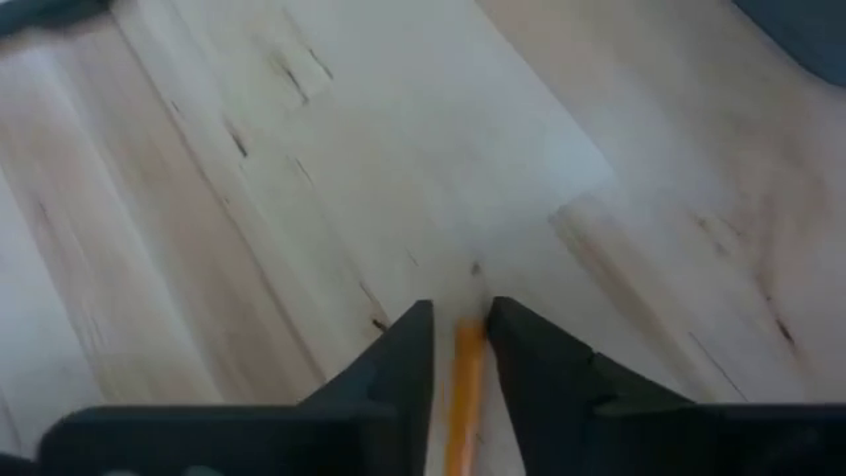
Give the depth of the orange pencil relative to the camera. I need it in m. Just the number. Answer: 0.10
